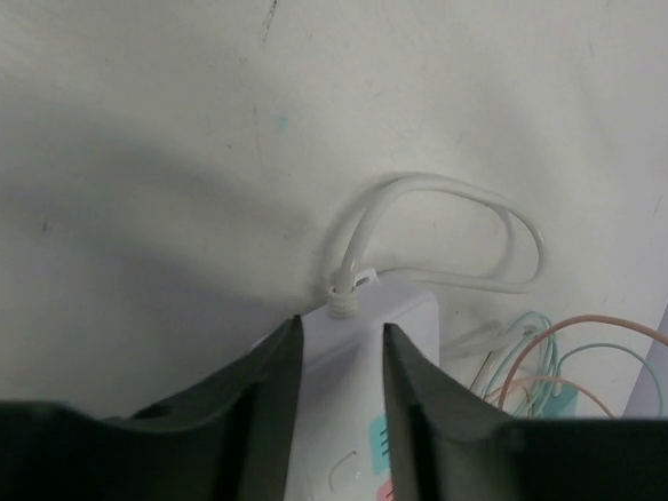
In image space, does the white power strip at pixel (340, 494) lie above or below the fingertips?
below
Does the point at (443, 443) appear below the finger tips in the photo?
yes
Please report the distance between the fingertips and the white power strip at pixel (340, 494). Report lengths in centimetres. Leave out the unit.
8.2
